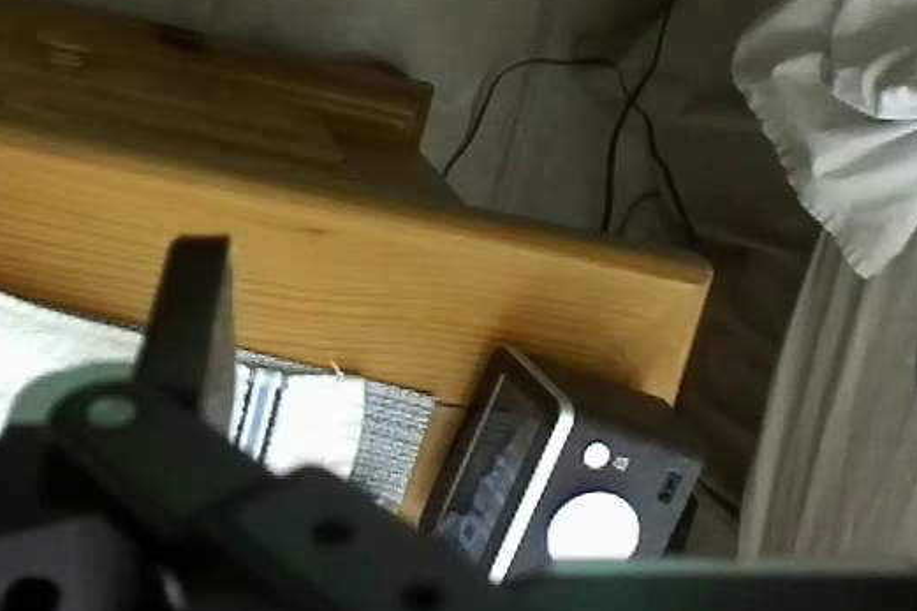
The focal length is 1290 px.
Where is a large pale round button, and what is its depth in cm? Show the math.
Location: (594, 522)
Endpoints: (547, 527), (639, 524)
Size in the image = sqrt((639 - 547)^2 + (527 - 524)^2) = 92 px
Physical size: about 3.9 cm
Depth = focal length * physical size / size in the image = 1290 * 3.9 / 92 = 54.7 cm
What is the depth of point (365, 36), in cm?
123.6
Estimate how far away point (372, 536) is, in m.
0.091
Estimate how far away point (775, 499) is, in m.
0.947
